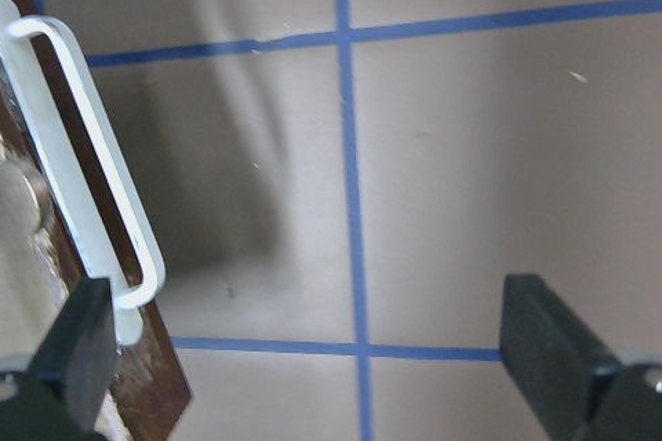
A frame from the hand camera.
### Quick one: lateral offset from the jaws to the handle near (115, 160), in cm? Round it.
Left: 9 centimeters.

